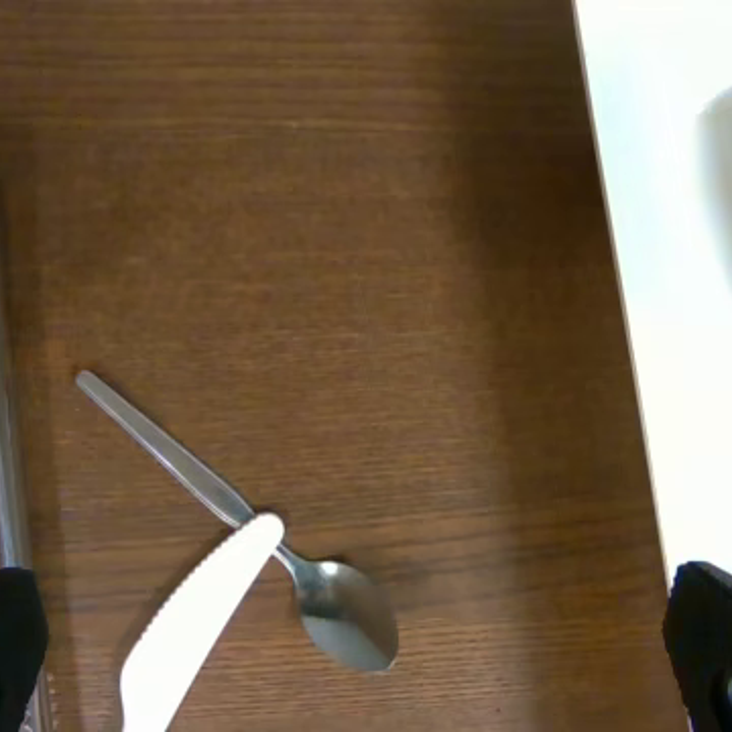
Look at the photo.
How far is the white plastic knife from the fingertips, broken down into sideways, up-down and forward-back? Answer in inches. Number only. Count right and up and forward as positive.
[-2.4, -4.2, 3.3]
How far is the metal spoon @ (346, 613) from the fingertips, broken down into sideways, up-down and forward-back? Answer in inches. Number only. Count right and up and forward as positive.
[-0.1, -3.6, 3.4]
